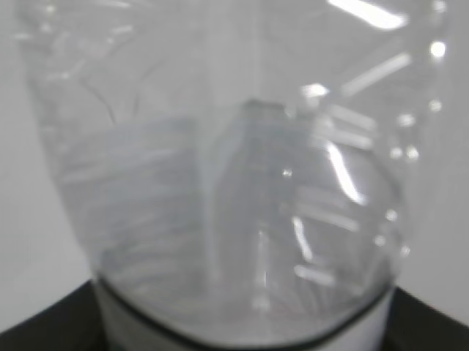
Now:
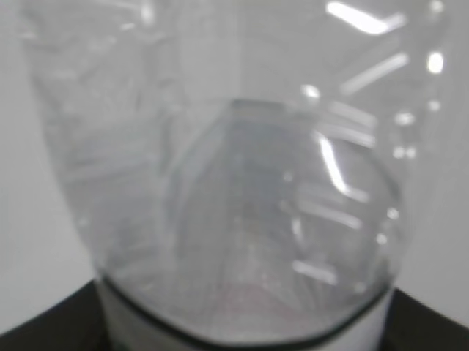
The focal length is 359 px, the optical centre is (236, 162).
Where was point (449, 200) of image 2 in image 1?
[459, 192]
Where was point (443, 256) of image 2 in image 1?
[454, 248]
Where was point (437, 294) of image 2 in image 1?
[448, 287]
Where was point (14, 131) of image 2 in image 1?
[19, 135]
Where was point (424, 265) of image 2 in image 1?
[434, 257]
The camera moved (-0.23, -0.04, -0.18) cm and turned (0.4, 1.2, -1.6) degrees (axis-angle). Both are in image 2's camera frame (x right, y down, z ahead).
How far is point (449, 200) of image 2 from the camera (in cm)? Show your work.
Same point in image 1: (459, 192)
Lens distortion: small
Corrected for the turn = (459, 192) rotated by (-0.4, -1.2, 1.6) degrees = (448, 200)
Shift in x = 448 - 449 = -1 px, too small to triangulate
Estimated depth: about 33.5 cm
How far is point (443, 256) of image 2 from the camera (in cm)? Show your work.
Same point in image 1: (454, 248)
Lens distortion: small
Corrected for the turn = (454, 248) rotated by (-0.4, -1.2, 1.6) degrees = (442, 255)
Shift in x = 442 - 443 = -1 px, too small to triangulate
Estimated depth: about 32.9 cm
